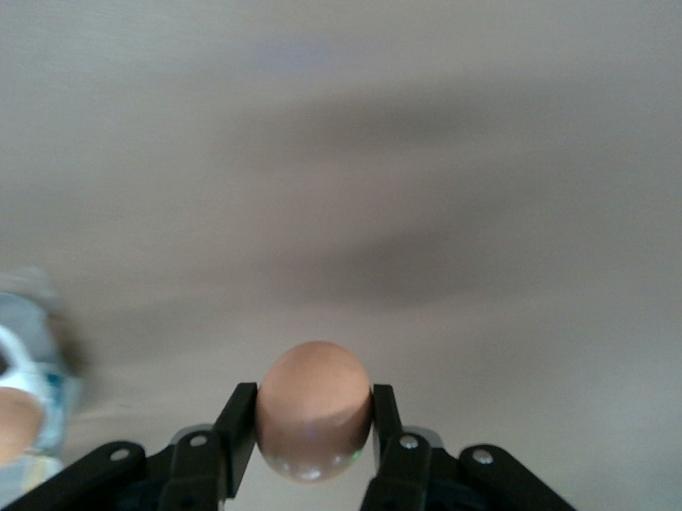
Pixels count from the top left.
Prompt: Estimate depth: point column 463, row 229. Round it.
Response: 27 cm

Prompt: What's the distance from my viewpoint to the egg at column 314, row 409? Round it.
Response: 13 cm

